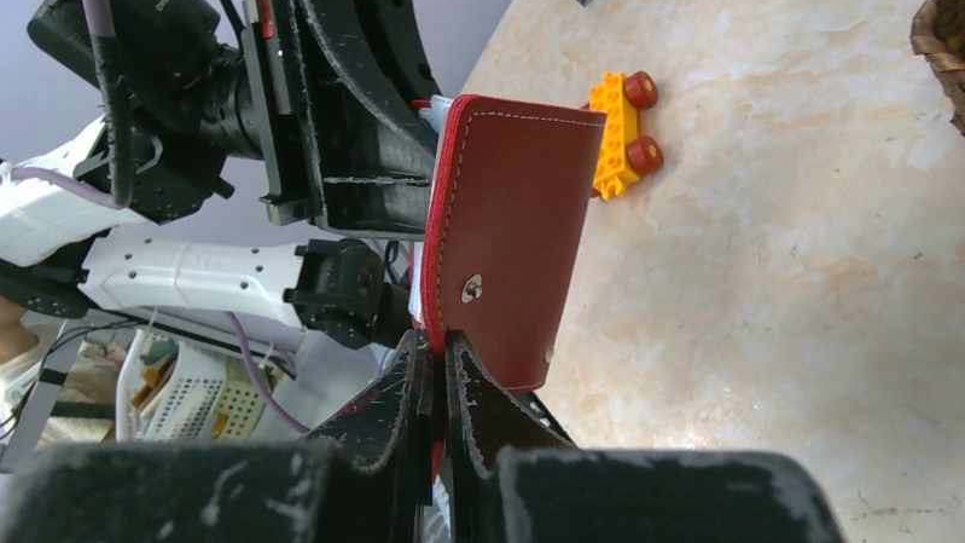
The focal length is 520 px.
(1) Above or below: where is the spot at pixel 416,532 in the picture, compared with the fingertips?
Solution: below
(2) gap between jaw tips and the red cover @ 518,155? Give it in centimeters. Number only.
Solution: 5.6
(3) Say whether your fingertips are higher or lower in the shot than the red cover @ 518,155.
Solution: lower
